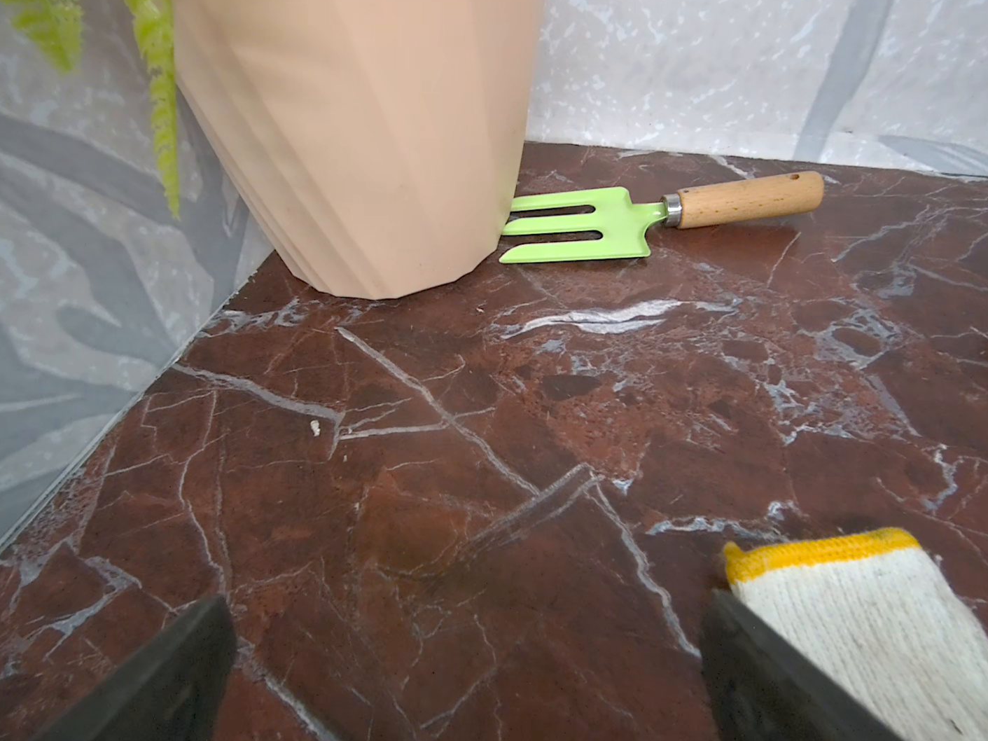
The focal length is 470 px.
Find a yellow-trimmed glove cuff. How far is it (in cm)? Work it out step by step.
Position in the image: (812, 553)
Opposite edges: (726, 564), (919, 545)
Size in the image = sqrt((919 - 726)^2 + (564 - 545)^2) = 194 px
Actual size: about 6.7 cm
Depth = focal length * actual size / size in the image = 470 * 6.7 / 194 = 16.2 cm
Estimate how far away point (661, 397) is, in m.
0.217
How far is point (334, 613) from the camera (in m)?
0.168
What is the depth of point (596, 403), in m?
0.218
